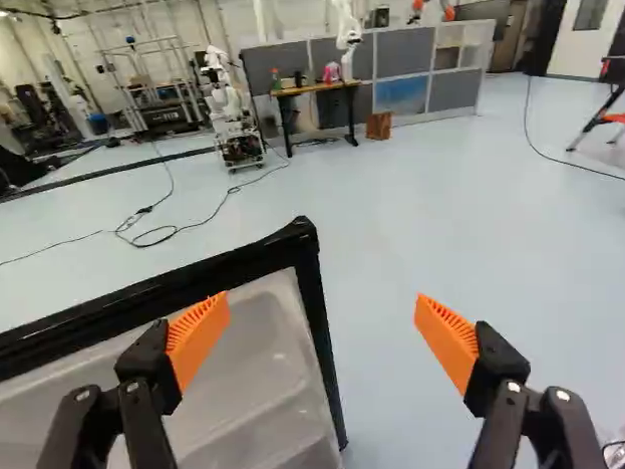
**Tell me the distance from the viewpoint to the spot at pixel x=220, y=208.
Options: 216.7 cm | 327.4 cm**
216.7 cm

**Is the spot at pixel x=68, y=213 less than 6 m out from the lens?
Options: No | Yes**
Yes

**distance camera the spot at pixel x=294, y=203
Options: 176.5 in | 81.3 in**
81.3 in

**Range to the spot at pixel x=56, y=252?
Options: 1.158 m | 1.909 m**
1.909 m

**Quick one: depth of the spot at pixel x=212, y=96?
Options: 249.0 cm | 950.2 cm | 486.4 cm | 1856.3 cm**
249.0 cm

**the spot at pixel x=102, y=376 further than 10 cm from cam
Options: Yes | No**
Yes

